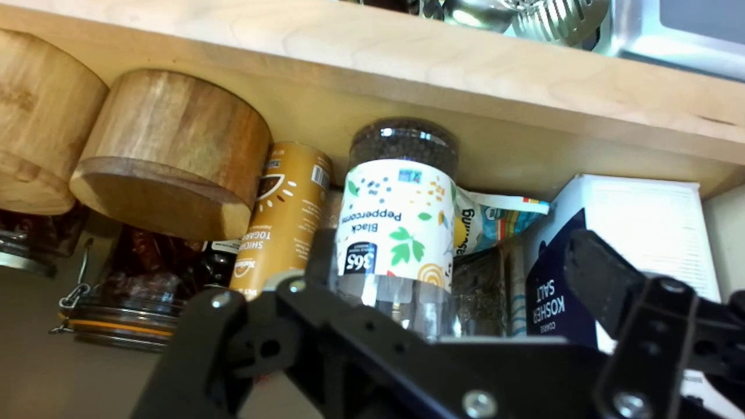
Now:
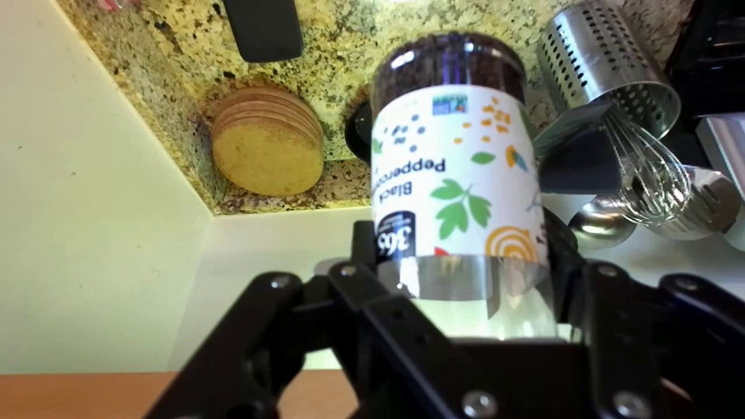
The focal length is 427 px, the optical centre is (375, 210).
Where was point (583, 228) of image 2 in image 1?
[457, 13]
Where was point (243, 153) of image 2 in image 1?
out of view
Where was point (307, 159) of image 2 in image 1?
out of view
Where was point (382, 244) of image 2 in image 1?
moved
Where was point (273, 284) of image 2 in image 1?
on the gripper
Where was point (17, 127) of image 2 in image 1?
out of view
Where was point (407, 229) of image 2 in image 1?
moved
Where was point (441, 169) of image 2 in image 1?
moved
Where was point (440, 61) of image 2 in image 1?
moved
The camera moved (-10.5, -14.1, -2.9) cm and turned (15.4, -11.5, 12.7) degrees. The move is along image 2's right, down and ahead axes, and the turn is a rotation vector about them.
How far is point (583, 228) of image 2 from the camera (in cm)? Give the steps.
In image 1: (457, 13)
Lens distortion: small
Corrected for the turn = (457, 13) rotated by (-15.4, 11.5, -12.7) degrees = (506, 112)
Parallax in y = 112 - 228 = -116 px
Pixels from centre = 112 - 210 = -98 px
Depth = (focal length * move down - pixels from centre * move ahead) / parallax = (427 * (-14.1) - (-98) * (-2.9)) / (-116) = (-6020.7 - 284.2) / (-116) = -6304.9 / (-116) = 54.4 cm
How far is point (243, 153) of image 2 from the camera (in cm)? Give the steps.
In image 1: out of view, so can't triangulate
Depth ≈ 69.3 cm
